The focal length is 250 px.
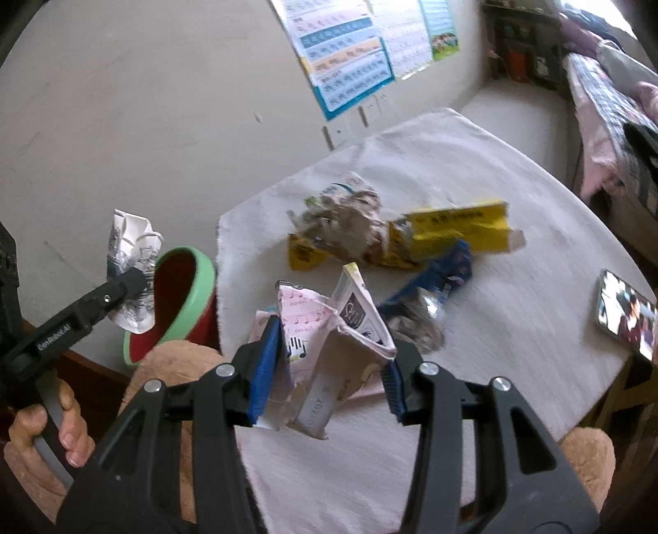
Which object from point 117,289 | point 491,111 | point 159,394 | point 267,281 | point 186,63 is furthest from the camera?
point 491,111

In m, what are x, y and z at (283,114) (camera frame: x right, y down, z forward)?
(-0.121, -0.382, 0.590)

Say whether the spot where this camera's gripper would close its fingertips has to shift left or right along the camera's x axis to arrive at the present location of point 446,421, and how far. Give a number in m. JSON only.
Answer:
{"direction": "right", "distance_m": 0.030}

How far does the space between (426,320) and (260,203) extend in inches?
13.82

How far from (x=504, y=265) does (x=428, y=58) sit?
115.4cm

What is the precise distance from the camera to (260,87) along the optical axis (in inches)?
20.04

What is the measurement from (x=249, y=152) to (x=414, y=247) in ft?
1.68

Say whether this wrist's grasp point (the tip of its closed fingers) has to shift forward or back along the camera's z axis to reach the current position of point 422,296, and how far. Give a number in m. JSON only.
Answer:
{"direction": "forward", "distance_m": 0.081}

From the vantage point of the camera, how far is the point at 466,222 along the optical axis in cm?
23.2

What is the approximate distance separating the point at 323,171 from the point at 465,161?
0.24 m

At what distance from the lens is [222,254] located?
0.39 m

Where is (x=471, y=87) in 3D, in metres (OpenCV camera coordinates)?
(0.950, -1.138, 1.199)

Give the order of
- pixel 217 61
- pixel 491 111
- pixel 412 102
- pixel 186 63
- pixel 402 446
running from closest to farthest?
pixel 402 446 < pixel 186 63 < pixel 217 61 < pixel 412 102 < pixel 491 111

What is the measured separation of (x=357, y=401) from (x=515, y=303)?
0.18 metres

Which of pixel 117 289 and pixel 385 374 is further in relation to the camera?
pixel 117 289

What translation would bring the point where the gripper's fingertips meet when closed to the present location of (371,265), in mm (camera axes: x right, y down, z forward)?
(47, -27, 156)

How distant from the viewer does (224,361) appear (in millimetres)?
266

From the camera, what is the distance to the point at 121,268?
0.14 m

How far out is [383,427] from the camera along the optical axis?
0.18 metres

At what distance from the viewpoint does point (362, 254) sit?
259mm

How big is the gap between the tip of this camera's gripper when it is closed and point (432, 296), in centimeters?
12.1

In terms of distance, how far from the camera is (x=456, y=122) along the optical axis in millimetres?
397

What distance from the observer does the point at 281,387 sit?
0.319 ft

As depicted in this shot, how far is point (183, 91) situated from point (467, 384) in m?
0.64

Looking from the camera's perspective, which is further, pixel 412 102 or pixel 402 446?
pixel 412 102

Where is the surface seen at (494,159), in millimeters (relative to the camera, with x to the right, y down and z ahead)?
(261, -154, 313)

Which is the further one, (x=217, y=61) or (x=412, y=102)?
(x=412, y=102)
